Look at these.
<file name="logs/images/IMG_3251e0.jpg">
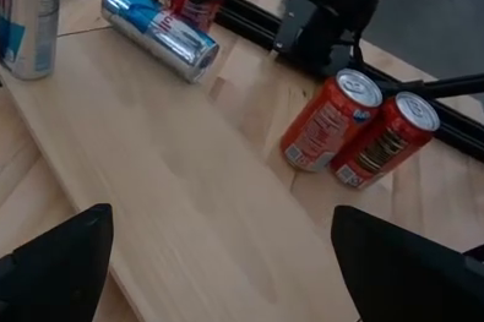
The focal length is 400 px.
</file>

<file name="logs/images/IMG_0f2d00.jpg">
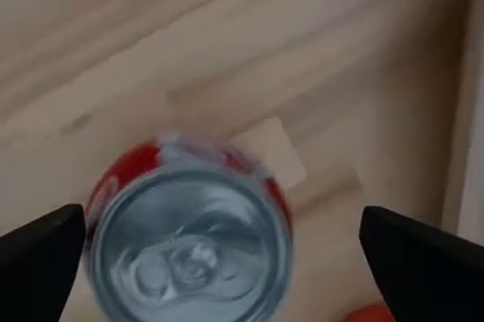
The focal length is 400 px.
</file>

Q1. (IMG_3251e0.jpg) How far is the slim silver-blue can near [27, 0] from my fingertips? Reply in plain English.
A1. 11.6 in from the fingertips.

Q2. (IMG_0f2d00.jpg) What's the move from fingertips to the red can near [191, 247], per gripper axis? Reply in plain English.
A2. 0.4 in left, 0.1 in down and 0.2 in back in the gripper frame.

